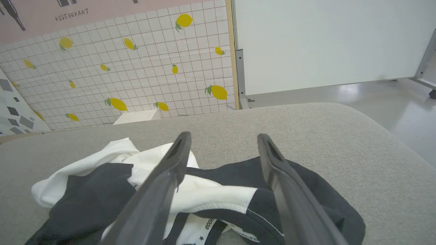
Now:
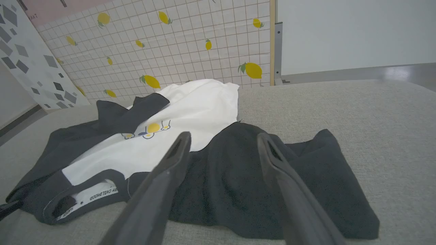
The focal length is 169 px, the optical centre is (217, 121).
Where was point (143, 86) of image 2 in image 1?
[109, 108]
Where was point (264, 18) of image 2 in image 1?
[225, 46]
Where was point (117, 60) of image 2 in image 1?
[80, 84]
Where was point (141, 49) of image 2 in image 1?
[106, 73]
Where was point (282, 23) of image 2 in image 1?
[242, 50]
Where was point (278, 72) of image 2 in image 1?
[242, 92]
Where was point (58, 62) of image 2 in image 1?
[14, 85]
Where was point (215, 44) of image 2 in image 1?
[181, 69]
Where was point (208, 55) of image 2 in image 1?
[175, 79]
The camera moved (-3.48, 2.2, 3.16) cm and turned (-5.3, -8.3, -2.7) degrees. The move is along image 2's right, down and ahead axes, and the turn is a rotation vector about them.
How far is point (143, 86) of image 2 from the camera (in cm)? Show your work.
In image 1: (109, 108)
Lens distortion: small
Without the rotation = (109, 108) rotated by (5.3, 8.3, 2.7) degrees = (141, 89)
Disparity in y = 89 - 86 = 3 px, too small to triangulate
Estimated depth ≈ 103.8 cm
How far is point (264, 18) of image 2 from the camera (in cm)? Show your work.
In image 1: (225, 46)
Lens distortion: small
Without the rotation = (225, 46) rotated by (5.3, 8.3, 2.7) degrees = (255, 26)
Disparity in x = 255 - 264 = -9 px, too small to triangulate
Estimated depth ≈ 70.2 cm
